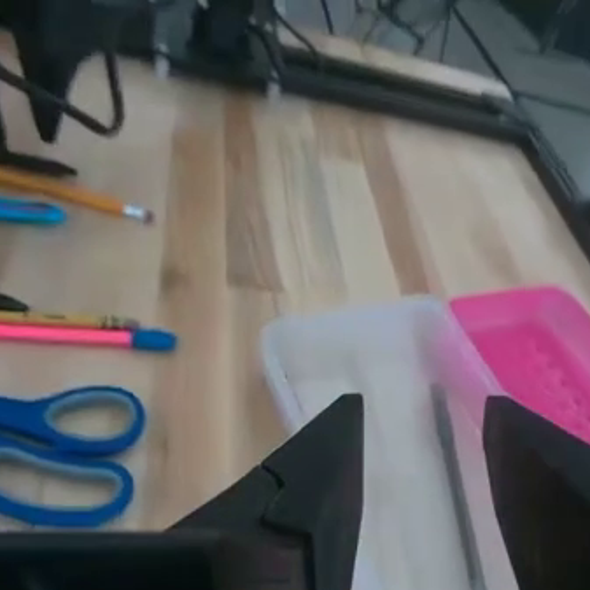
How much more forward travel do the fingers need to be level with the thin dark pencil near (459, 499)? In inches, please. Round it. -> 7 in
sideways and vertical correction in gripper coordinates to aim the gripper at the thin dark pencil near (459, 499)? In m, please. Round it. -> right: 0.04 m, down: 0.16 m
